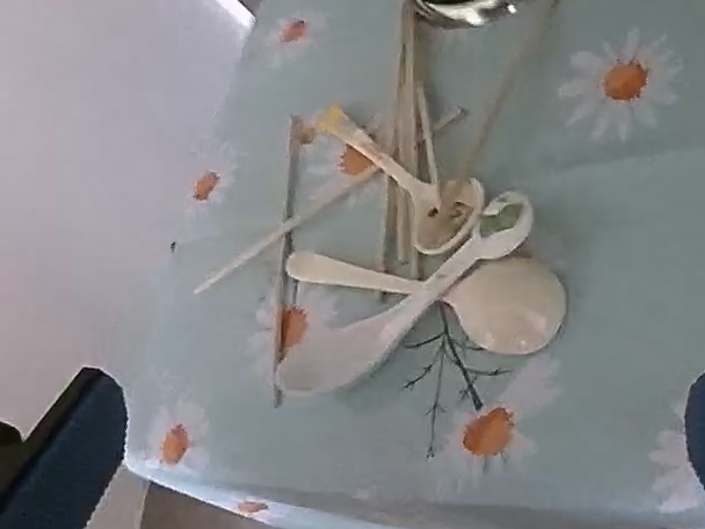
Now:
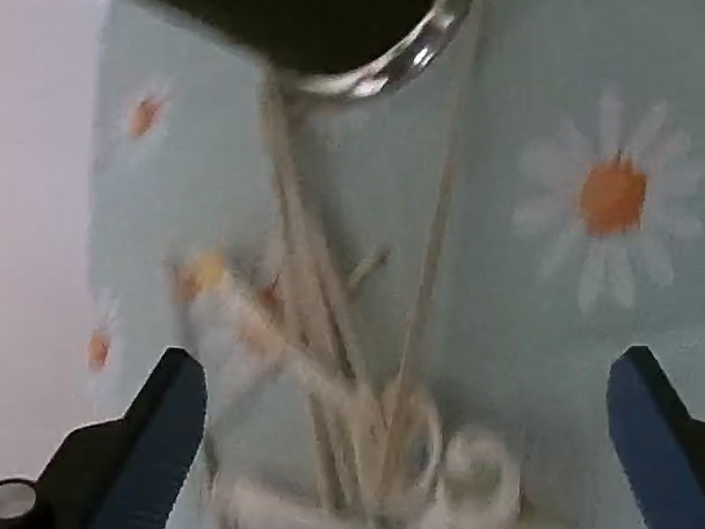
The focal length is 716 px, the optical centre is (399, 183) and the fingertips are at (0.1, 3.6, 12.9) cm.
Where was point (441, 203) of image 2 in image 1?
[509, 79]
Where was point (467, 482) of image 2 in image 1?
[497, 216]
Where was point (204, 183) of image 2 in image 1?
[332, 73]
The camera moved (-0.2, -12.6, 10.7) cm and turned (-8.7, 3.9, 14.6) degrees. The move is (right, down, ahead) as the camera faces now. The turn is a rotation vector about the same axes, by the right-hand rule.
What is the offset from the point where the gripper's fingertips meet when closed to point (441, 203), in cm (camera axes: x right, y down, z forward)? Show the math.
Same point in image 1: (509, 79)
Lens distortion: small
With the camera's turn undone = (509, 79) rotated by (8.7, -3.9, -14.6) degrees = (418, -52)
Shift in y = -52 - 203 = -255 px
Pixels from centre = -52 - 183 = -235 px
Depth = (focal length * move down - pixels from centre * move ahead) / shift = (716 * (-12.6) - (-235) * 10.7) / (-255) = (-9021.6 - (-2514.5)) / (-255) = -6507.1 / (-255) = 25.5 cm
Right of the camera = (x - centre x) * depth / focal length = (441 - 399) * 25.5 / 716 = 1.5 cm
Down from the camera = (y - centre y) * depth / focal length = (203 - 183) * 25.5 / 716 = 0.7 cm
Offset = (right, down, depth) - fingertips = (1.5, 0.7, 25.5) - (0.1, 3.6, 12.9) = (1.4, -2.9, 12.6) cm
Would closing now pinch that exact spot? no
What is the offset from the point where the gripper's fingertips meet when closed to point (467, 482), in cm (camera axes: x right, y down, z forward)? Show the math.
Same point in image 1: (497, 216)
Lens distortion: large, but it has little effect on this depth
With the camera's turn undone = (497, 216) rotated by (8.7, -3.9, -14.6) degrees = (440, 89)
Shift in y = 89 - 482 = -393 px
Pixels from centre = 89 - 183 = -94 px
Depth = (focal length * move down - pixels from centre * move ahead) / shift = (716 * (-12.6) - (-94) * 10.7) / (-393) = (-9021.6 - (-1005.8)) / (-393) = -8015.8 / (-393) = 20.4 cm
Right of the camera: about 2.1 cm
Down from the camera: about 9.1 cm
Offset = (right, down, depth) - fingertips = (2.1, 9.1, 20.4) - (0.1, 3.6, 12.9) = (2.0, 5.5, 7.5) cm
Would closing now pinch that exact spot? no
